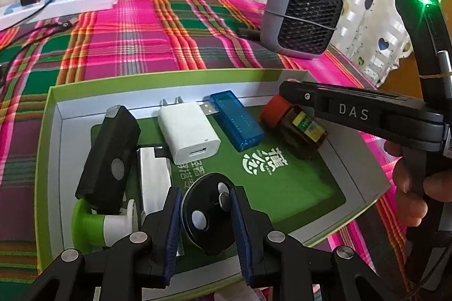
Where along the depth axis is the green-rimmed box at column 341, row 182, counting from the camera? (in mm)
174 mm

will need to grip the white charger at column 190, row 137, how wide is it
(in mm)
33 mm

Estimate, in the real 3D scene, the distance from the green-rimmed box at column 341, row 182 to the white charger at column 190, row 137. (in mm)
140 mm

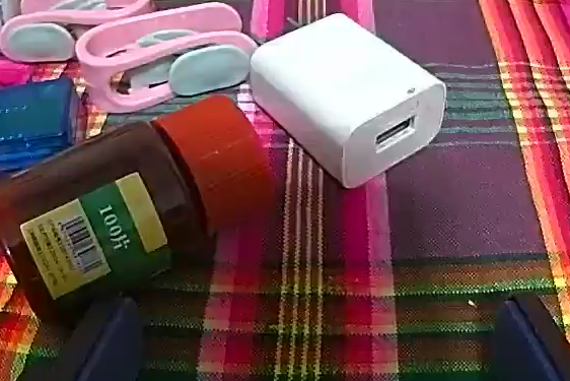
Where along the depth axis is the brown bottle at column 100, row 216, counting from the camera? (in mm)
109 mm

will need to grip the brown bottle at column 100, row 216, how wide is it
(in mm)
29 mm

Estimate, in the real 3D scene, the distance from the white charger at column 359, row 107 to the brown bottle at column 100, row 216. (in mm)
61 mm

